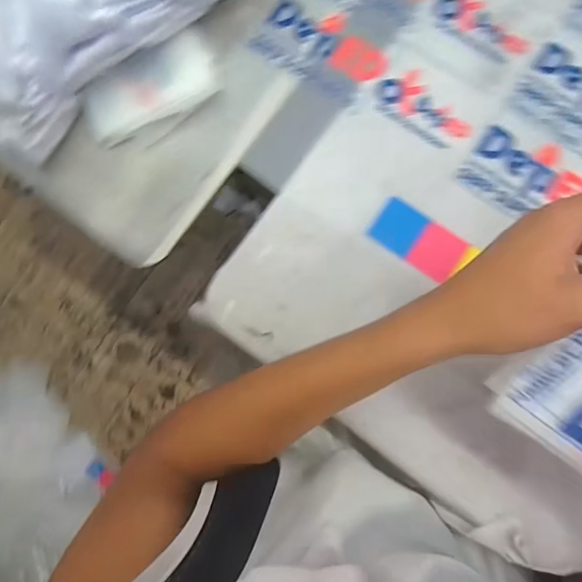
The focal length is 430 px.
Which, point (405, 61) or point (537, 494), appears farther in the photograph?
point (405, 61)

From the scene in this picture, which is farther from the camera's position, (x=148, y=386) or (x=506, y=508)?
(x=148, y=386)

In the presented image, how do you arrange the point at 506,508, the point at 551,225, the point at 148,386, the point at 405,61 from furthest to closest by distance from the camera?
1. the point at 148,386
2. the point at 405,61
3. the point at 506,508
4. the point at 551,225

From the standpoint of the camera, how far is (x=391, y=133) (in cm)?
40.8

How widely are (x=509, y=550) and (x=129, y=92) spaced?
1.758 ft

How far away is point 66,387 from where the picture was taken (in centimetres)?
122.1

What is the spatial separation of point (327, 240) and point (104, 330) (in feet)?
3.34

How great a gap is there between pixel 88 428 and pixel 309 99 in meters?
1.13

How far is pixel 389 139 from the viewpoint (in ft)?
1.34

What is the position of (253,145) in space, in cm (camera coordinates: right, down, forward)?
(-3.6, -14.0, 41.7)

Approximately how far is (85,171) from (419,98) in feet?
1.08

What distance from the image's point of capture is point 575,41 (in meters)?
0.41

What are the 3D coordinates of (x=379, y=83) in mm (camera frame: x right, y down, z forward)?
(85, -200, 416)

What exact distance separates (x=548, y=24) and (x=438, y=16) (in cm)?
10.3

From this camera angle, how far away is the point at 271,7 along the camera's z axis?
0.42 meters

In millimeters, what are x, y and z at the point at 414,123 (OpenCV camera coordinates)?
(117, -159, 409)

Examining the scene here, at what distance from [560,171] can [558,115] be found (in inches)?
2.09

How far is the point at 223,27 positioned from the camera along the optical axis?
0.42 metres

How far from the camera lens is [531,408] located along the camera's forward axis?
255 millimetres

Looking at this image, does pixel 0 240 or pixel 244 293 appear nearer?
pixel 244 293

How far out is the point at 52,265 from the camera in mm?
1220

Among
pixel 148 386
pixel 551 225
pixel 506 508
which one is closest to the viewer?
pixel 551 225

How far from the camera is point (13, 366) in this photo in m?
1.19
